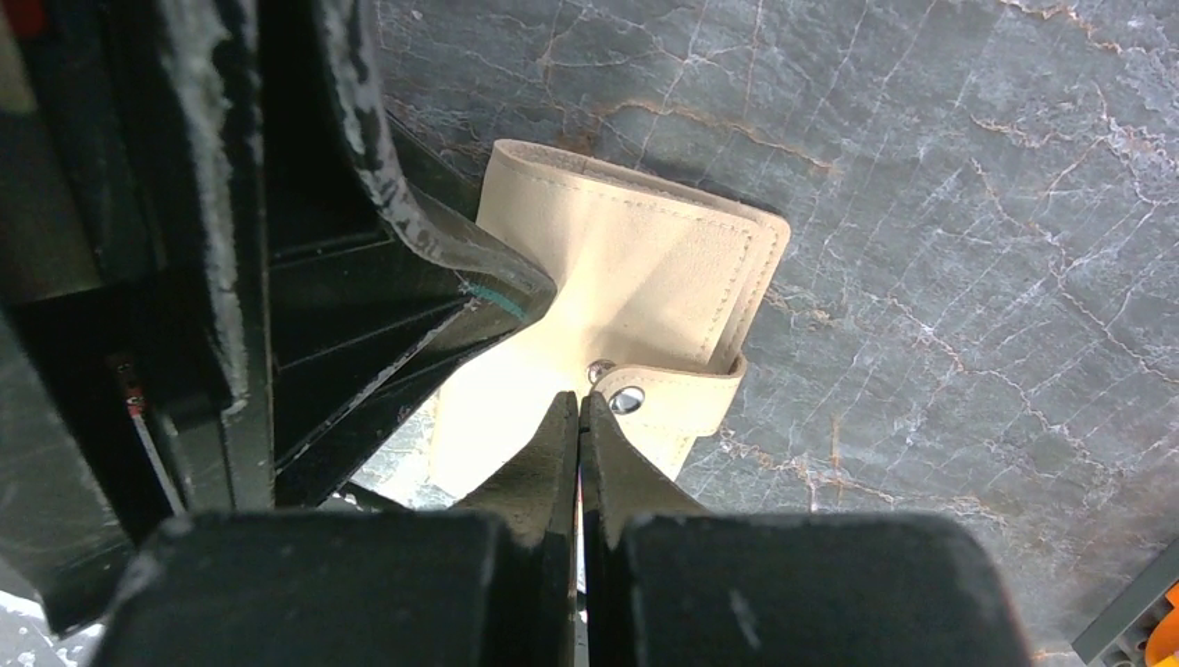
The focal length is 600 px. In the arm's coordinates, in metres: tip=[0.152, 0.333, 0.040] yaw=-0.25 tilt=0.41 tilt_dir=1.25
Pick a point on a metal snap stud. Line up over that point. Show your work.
Metal snap stud: at (627, 399)
Going straight down, the gripper lands at: (578, 369)
Offset right in the picture ~ 0.014 m
Offset up in the picture ~ -0.005 m
Picture right, in the arm's axes = (cos(yaw), sin(yaw)) = (cos(-0.25), sin(-0.25)) = (0.969, -0.247)
Picture up, in the arm's axes = (-sin(yaw), cos(yaw)) = (0.247, 0.969)
Move = offset right * picture right + offset up * picture up = 0.014 * (0.969, -0.247) + (-0.005) * (0.247, 0.969) = (0.012, -0.008) m
New position = tip + move = (0.152, 0.333) + (0.012, -0.008) = (0.164, 0.325) m
Distance to move = sqrt(0.012**2 + (-0.008)**2) = 0.014 m
Lined up already (within 0.02 m)? 0.014 < 0.02, so yes
